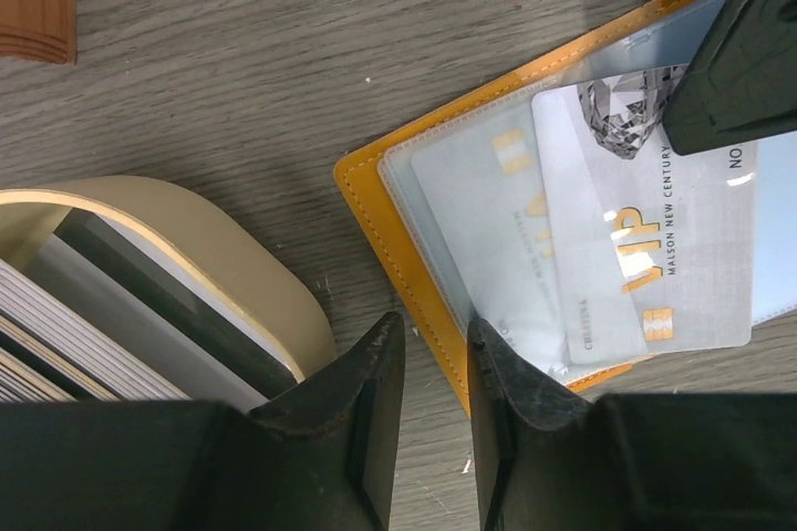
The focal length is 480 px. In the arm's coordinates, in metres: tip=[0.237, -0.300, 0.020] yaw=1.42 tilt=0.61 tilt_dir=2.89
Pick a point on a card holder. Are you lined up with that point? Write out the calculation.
Card holder: at (652, 39)
Going straight down, the gripper lands at: (434, 323)
Error right in the image ≈ 0.057 m
Error up in the image ≈ 0.083 m
Image right, in the arm's axes = (cos(yaw), sin(yaw)) = (cos(1.42), sin(1.42)) = (0.150, 0.989)
Image up, in the arm's axes = (-sin(yaw), cos(yaw)) = (-0.989, 0.150)
Move = error right × image right + error up × image up = 0.057 × (0.150, 0.989) + 0.083 × (-0.989, 0.150) = (-0.074, 0.069) m
New position = tip + move = (0.237, -0.300) + (-0.074, 0.069) = (0.163, -0.231) m
Length of the move = √((-0.074)² + 0.069²) = 0.101 m
Lined up (within 0.02 m)? 0.101 ≥ 0.02, so no
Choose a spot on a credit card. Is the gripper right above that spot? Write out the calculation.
Credit card: at (652, 207)
Going straight down, the gripper lands at: (434, 323)
Error right in the image ≈ 0.062 m
Error up in the image ≈ 0.038 m
Image right, in the arm's axes = (cos(yaw), sin(yaw)) = (cos(1.42), sin(1.42)) = (0.150, 0.989)
Image up, in the arm's axes = (-sin(yaw), cos(yaw)) = (-0.989, 0.150)
Move = error right × image right + error up × image up = 0.062 × (0.150, 0.989) + 0.038 × (-0.989, 0.150) = (-0.028, 0.067) m
New position = tip + move = (0.237, -0.300) + (-0.028, 0.067) = (0.209, -0.233) m
Length of the move = √((-0.028)² + 0.067²) = 0.073 m
Lined up (within 0.02 m)? 0.073 ≥ 0.02, so no
